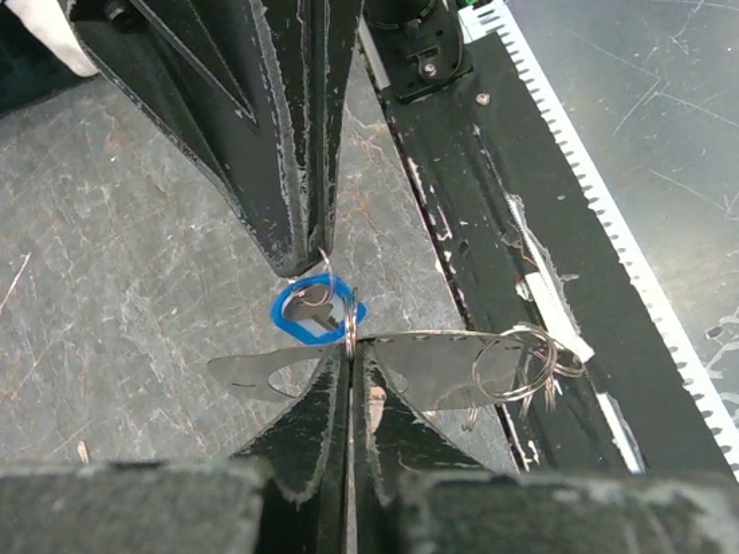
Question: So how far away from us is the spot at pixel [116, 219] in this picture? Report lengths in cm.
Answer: 54.3cm

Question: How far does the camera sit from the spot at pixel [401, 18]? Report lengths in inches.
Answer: 20.0in

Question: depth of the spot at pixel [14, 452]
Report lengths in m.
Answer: 0.482m

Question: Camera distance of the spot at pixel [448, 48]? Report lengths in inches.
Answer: 19.6in

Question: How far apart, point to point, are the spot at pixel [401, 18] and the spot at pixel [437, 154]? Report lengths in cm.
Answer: 13.4cm

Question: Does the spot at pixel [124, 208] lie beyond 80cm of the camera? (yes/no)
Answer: no

